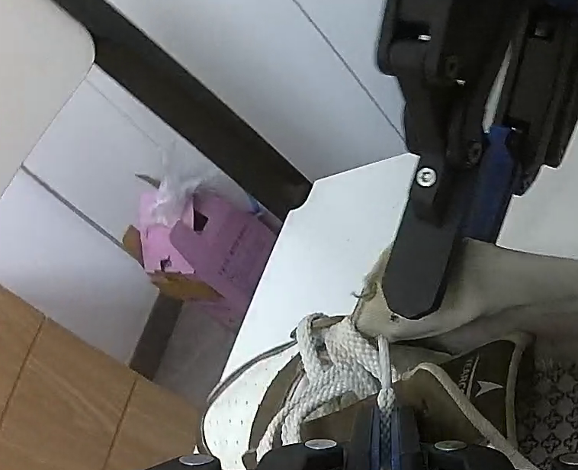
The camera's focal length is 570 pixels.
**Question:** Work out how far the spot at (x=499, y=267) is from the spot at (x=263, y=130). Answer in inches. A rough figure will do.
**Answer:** My estimate is 24 inches.

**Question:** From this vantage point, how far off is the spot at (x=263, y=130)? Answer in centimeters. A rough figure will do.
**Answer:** Close to 74 centimeters.

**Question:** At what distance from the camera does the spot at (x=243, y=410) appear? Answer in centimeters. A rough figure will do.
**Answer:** 24 centimeters, roughly.

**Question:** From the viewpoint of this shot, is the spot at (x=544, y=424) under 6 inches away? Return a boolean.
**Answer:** false

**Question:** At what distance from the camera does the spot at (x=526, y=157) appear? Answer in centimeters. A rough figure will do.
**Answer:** Depth: 17 centimeters.

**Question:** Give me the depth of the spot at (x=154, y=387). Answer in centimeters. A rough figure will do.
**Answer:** Estimated at 70 centimeters.

